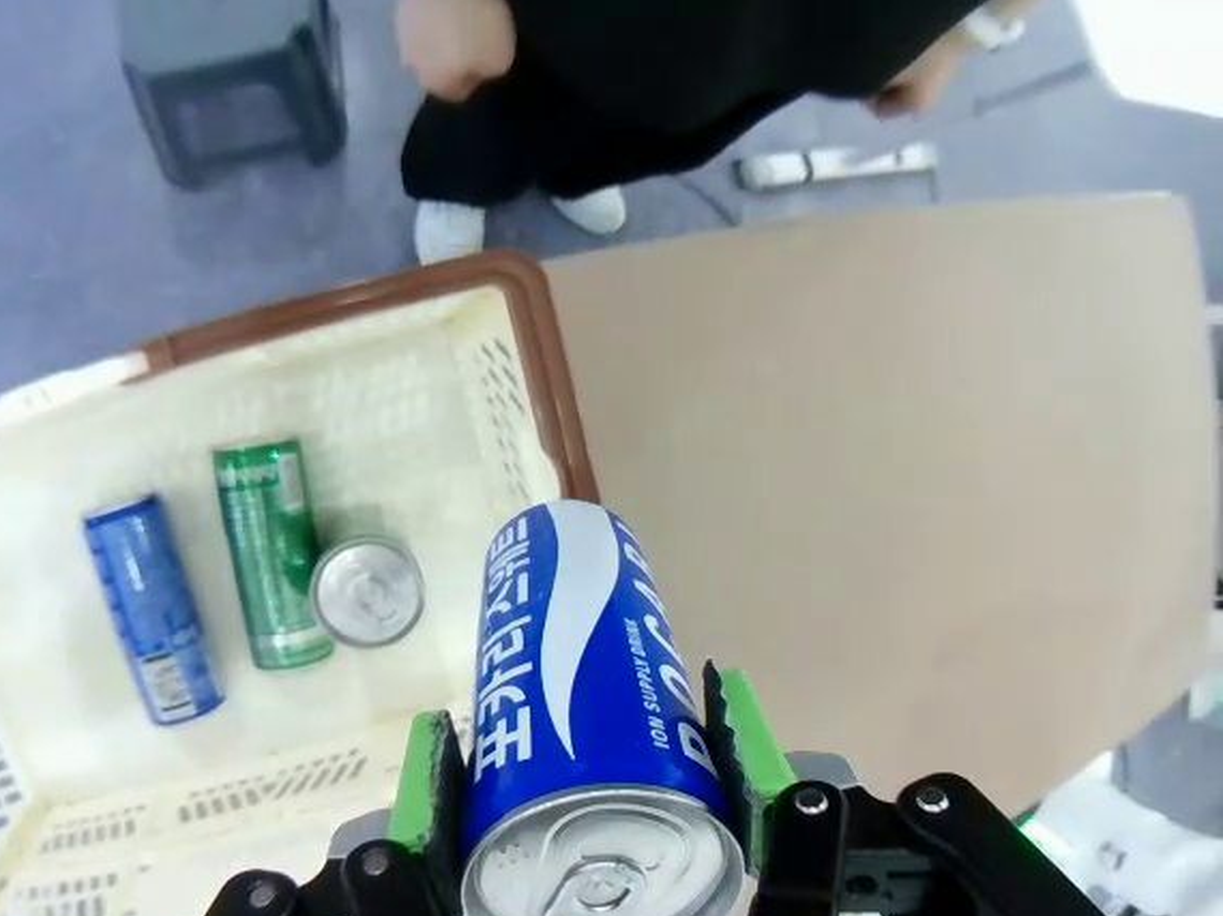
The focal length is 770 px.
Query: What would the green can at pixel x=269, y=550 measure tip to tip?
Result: 12.6 centimeters
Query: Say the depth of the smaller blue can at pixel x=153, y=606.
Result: 39.5 centimeters
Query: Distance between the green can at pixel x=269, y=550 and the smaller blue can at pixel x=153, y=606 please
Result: 7.6 centimeters
